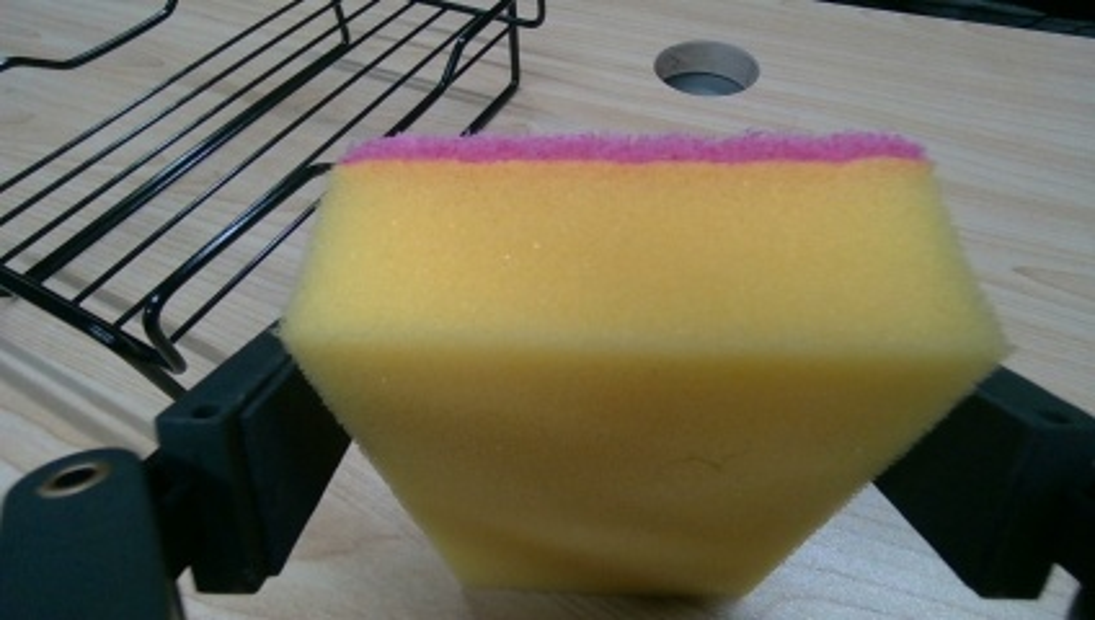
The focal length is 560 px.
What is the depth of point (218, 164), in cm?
24.9
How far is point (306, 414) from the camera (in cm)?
7.9
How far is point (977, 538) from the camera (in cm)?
6.9
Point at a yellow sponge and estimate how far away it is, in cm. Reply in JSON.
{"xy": [639, 362], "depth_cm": 5.4}
